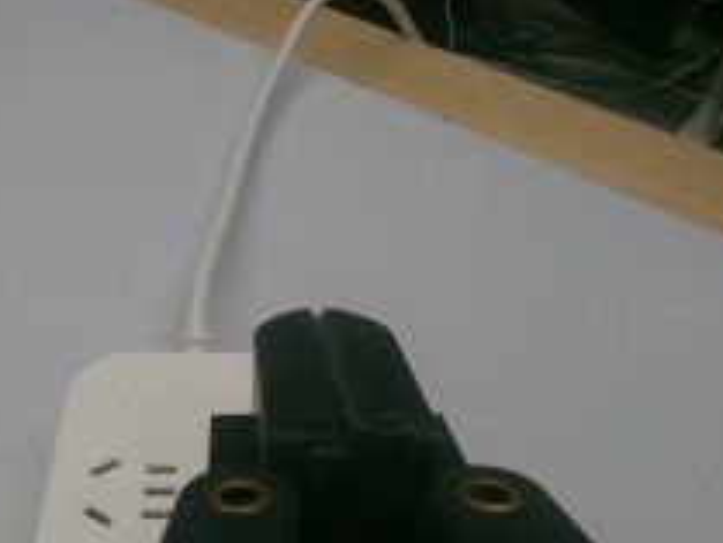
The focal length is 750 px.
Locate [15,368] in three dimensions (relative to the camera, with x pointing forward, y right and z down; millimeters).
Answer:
(237, -116, 32)

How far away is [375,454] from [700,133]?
6.179 feet

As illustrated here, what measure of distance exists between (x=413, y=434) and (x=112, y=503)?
0.414 feet

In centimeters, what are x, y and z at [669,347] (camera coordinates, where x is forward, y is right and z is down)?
(29.0, 10.8, 2.8)

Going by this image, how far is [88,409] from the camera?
19.5cm

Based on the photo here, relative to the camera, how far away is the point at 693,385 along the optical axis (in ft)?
0.91

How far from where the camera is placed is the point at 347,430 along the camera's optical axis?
0.254 ft

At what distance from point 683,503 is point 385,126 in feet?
0.70

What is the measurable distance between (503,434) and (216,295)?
111mm

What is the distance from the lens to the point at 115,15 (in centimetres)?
43.3

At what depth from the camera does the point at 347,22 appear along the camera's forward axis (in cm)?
49.7

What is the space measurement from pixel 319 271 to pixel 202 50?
0.602ft

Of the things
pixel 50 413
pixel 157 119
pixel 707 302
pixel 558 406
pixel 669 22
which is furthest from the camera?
pixel 669 22

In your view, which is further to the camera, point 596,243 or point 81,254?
point 596,243

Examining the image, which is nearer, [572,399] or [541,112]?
[572,399]

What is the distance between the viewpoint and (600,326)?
0.29 metres

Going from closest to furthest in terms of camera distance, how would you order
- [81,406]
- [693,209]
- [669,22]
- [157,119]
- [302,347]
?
[302,347] → [81,406] → [157,119] → [693,209] → [669,22]

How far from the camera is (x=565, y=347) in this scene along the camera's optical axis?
0.28m

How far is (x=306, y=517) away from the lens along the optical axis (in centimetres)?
7.5

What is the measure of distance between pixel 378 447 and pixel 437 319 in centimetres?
20.9

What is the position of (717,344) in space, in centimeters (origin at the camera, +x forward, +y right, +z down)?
(29.4, 12.6, 2.7)

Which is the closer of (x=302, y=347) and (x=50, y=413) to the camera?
(x=302, y=347)

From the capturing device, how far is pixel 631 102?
6.324 feet
